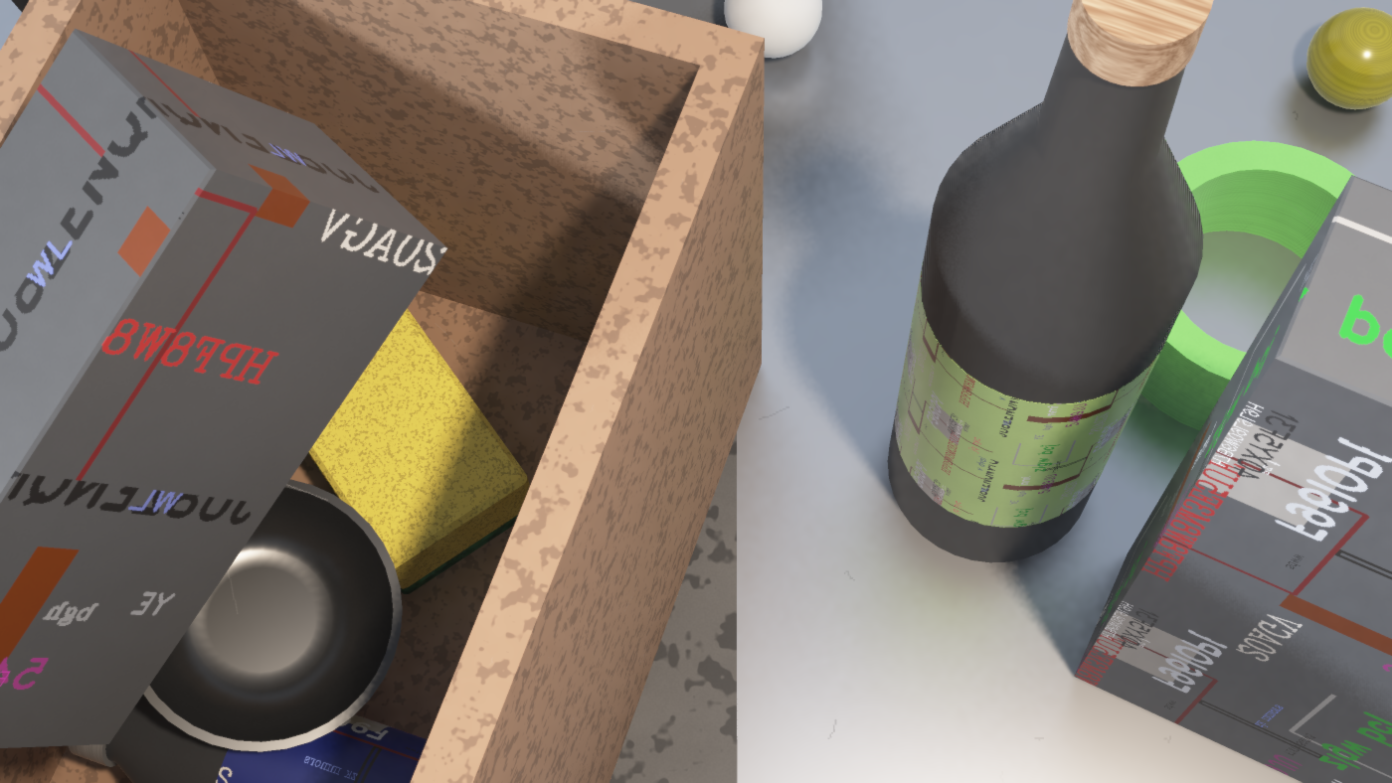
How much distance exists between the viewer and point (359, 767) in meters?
0.60

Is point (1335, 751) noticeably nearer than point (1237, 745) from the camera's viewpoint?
Yes

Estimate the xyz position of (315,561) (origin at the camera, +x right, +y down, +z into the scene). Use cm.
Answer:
(-12.8, 5.7, 62.5)

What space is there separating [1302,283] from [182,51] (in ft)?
1.16

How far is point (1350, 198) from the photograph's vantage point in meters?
0.42

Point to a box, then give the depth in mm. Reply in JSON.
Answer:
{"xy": [163, 360], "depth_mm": 420}

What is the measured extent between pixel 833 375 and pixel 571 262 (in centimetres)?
11.9

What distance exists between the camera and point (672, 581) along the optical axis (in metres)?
0.65

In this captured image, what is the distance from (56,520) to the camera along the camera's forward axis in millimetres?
429

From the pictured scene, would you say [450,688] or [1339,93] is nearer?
[450,688]

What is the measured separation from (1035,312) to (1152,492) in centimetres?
21.1

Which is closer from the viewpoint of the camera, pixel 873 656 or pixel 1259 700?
pixel 1259 700

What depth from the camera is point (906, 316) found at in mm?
718

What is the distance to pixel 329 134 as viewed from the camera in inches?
24.58

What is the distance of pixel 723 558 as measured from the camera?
0.68 metres

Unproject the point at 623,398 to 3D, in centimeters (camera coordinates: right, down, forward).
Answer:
(-1.8, 0.2, 46.9)

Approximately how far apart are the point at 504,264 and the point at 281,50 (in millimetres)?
126

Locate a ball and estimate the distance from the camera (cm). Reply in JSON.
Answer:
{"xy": [1352, 59], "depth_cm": 71.7}

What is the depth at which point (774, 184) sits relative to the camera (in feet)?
2.44
